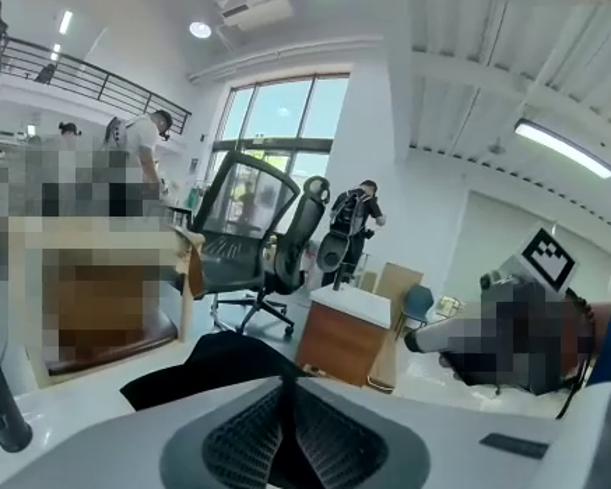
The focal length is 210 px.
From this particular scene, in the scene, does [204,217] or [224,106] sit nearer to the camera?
[204,217]

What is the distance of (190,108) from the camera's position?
523.1 centimetres

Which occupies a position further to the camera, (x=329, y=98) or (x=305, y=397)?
(x=329, y=98)

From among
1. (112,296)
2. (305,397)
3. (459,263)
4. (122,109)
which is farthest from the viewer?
(122,109)

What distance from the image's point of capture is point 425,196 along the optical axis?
10.865 ft

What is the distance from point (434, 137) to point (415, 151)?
55.0 centimetres

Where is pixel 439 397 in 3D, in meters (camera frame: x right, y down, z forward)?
(1.333, 1.411, 1.532)

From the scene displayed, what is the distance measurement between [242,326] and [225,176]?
0.999m

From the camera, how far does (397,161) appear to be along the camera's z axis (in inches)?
136.46

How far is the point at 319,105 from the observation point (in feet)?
14.227

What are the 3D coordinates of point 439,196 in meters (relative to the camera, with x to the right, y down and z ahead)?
(2.208, -0.844, 3.235)

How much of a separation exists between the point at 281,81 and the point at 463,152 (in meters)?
4.348

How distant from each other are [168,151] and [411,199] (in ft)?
20.240

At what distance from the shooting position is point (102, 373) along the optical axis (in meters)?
0.192

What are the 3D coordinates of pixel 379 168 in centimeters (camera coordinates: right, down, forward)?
(128.6, -134.3, 358.7)

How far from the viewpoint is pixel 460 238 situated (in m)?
3.096

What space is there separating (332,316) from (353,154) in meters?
3.477

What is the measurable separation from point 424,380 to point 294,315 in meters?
1.566

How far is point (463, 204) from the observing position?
3.089 meters

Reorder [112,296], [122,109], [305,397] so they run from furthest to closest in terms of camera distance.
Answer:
[122,109] → [112,296] → [305,397]

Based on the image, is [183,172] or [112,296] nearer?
[112,296]

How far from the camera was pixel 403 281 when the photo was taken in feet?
10.805

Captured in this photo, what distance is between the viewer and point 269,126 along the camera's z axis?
4767 mm
